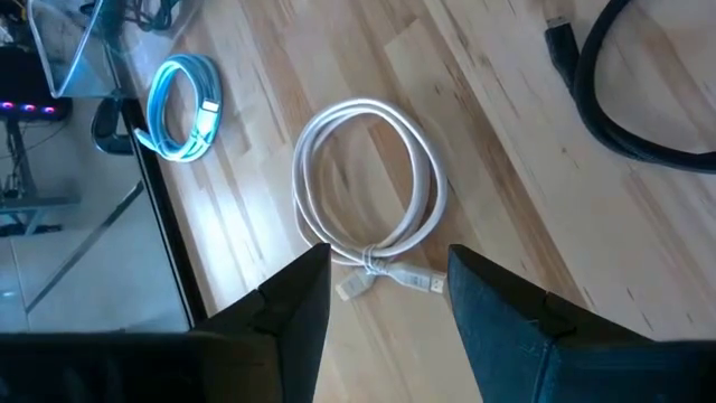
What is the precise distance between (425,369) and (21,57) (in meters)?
3.895

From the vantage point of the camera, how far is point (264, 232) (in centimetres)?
39.1

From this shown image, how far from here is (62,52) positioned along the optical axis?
0.459 metres

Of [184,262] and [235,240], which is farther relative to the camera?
[184,262]

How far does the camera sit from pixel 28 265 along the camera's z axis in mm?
3659

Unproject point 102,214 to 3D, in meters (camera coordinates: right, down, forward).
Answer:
(-1.959, 0.071, 2.722)

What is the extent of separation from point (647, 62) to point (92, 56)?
558 millimetres

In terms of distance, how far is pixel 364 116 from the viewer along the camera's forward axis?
1.006 feet

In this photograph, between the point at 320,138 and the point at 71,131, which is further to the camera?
the point at 71,131

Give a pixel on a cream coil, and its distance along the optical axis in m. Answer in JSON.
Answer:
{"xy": [369, 184], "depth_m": 0.309}

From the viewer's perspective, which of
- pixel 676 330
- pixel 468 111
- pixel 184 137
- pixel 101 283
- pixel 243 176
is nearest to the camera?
pixel 676 330

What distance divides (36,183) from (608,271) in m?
3.921

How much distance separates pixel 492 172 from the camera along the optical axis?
0.819 ft

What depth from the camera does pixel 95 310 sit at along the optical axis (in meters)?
2.895

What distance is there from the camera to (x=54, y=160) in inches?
120.58

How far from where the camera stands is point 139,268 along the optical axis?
245.4 cm

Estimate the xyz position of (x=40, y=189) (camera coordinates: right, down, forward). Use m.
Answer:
(-2.634, -0.125, 2.951)

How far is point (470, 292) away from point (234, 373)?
0.210 feet
